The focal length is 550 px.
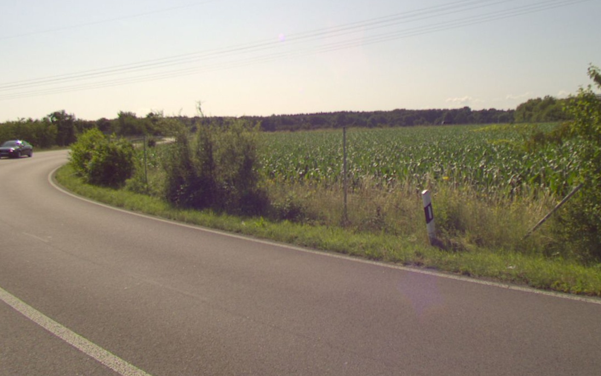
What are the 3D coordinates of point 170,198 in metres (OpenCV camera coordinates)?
(-3.69, 0.27, 15.76)

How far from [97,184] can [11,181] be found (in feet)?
23.0

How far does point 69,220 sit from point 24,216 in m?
1.35

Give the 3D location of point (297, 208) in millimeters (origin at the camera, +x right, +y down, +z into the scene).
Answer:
(-57, 415, 11706)

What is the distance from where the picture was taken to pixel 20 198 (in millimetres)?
17958

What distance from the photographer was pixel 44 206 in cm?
1565

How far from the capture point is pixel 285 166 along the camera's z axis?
18.2 meters

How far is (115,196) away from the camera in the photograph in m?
17.4

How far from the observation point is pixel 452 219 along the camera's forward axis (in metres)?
8.73

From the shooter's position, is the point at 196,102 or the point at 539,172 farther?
the point at 196,102

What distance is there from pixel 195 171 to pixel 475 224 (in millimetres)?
7999

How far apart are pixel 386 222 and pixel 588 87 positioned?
13.4 feet

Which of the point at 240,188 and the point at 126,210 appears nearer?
the point at 240,188

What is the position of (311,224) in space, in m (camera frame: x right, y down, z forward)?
(0.22, 0.70, 11.03)

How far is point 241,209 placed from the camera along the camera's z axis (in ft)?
41.6

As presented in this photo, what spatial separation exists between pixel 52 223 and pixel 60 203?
4.94 meters

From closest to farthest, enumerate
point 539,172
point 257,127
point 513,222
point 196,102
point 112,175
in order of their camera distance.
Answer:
1. point 513,222
2. point 539,172
3. point 257,127
4. point 196,102
5. point 112,175

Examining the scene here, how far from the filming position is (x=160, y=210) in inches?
544

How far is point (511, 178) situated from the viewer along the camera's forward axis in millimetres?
12218

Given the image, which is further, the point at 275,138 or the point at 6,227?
the point at 275,138

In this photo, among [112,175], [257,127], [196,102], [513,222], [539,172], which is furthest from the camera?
[112,175]

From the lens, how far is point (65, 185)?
22.1m

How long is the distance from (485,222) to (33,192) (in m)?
16.8
